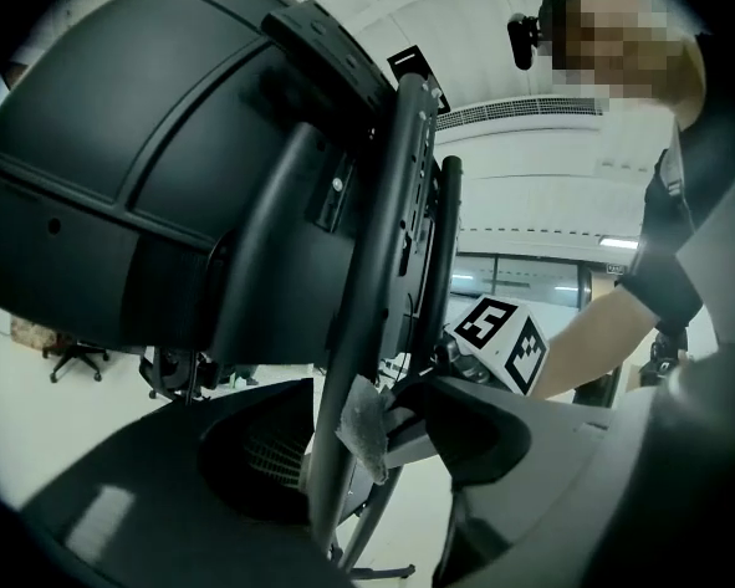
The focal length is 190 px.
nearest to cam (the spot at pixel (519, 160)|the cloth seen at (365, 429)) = cloth seen at (365, 429)
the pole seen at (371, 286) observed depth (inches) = 6.7
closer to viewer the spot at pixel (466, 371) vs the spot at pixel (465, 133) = spot at pixel (466, 371)
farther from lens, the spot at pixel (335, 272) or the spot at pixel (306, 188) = spot at pixel (335, 272)
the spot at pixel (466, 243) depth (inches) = 137.8
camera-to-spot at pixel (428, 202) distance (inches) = 14.5
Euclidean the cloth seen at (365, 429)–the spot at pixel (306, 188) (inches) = 9.9
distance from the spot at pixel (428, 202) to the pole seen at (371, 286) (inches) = 11.9
